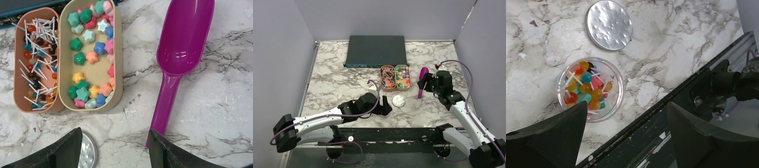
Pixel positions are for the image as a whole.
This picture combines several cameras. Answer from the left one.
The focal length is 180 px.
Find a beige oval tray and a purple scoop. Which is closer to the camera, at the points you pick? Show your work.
Beige oval tray: at (63, 72), depth ≈ 30.4 cm
Purple scoop: at (181, 50), depth ≈ 24.8 cm
Comparison: 24.8 < 30.4
Closer: purple scoop
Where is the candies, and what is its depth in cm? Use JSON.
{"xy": [93, 59], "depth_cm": 30.8}
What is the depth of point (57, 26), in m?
0.321
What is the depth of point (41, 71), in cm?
35.6
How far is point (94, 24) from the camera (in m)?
0.311
